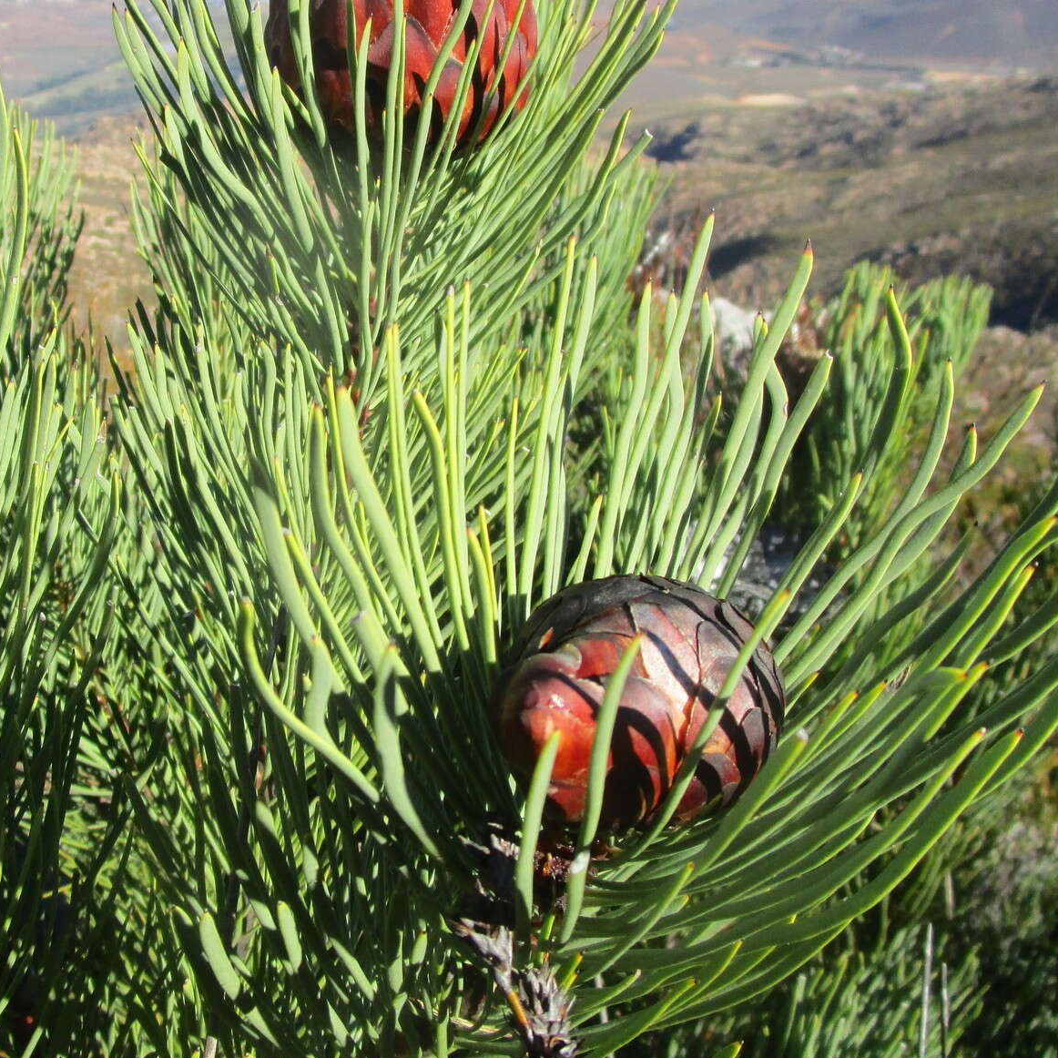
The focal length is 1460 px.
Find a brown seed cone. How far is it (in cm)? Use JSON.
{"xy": [647, 698], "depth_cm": 25.6}
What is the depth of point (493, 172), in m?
0.37
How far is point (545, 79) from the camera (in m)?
0.36
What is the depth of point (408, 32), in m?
0.35
